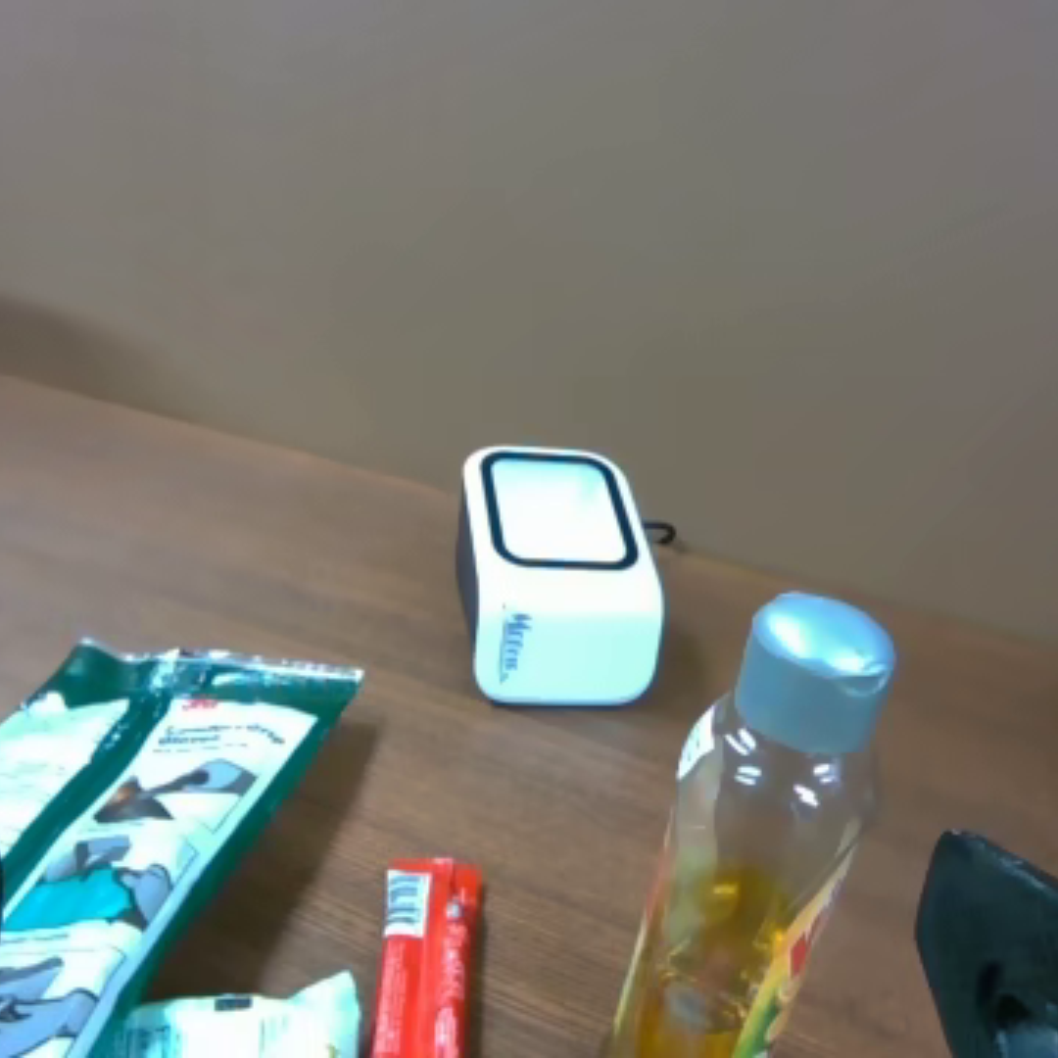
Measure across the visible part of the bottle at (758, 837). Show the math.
Physical span ≈ 3.8 cm
Opposite edges: (674, 816), (848, 860)
Apparent span = sqrt((848 - 674)^2 + (860 - 816)^2) = 179 px
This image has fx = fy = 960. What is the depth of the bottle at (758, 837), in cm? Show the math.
Distance = focal length * physical span / apparent span = 960 * 3.8 / 179 = 20.4 cm
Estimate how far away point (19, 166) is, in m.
0.733
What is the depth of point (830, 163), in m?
0.524
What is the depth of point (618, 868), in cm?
36.3
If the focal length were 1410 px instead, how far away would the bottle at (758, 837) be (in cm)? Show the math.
Distance = focal length * physical span / apparent span = 1410 * 3.8 / 179 = 29.9 cm
